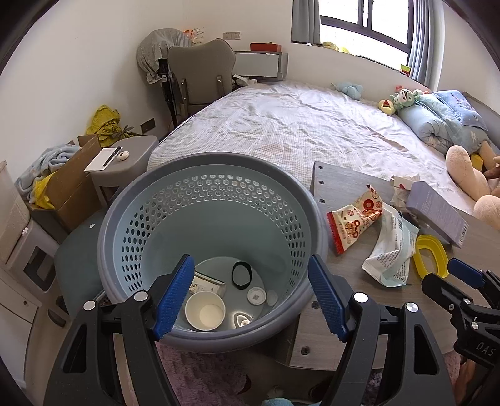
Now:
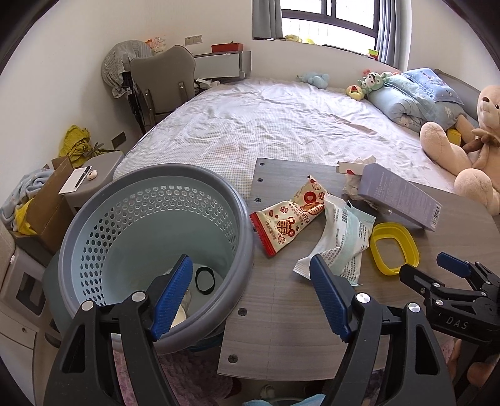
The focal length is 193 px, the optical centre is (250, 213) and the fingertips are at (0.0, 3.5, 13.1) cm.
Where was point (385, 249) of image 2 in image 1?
[424, 257]
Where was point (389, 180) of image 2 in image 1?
[433, 197]
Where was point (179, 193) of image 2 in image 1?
[237, 184]
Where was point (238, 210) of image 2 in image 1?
[313, 207]
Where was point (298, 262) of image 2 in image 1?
[366, 261]
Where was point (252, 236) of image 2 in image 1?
[326, 233]
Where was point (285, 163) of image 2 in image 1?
[340, 169]
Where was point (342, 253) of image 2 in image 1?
[400, 255]
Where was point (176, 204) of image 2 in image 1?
[230, 195]
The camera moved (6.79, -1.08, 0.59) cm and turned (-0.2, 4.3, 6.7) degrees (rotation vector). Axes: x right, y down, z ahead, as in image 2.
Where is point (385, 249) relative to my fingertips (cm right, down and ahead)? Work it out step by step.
Same point in image 1: (424, 257)
Lens distortion: too large to triangulate
Depth ≈ 20.0 cm
Right of the camera ≈ 17.3 cm
Down from the camera ≈ 4.6 cm
Offset = (right, down, depth) − fingertips = (17.3, 4.6, 20.0) − (0.0, 3.5, 13.1) = (17.3, 1.1, 6.9) cm
Between the fingers? no
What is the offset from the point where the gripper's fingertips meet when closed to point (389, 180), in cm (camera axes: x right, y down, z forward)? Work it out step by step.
Same point in image 1: (433, 197)
Lens distortion: too large to triangulate
Depth ≈ 19.3 cm
Right of the camera ≈ 17.3 cm
Down from the camera ≈ -4.2 cm
Offset = (right, down, depth) − fingertips = (17.3, -4.2, 19.3) − (0.0, 3.5, 13.1) = (17.3, -7.7, 6.2) cm
Between the fingers? no
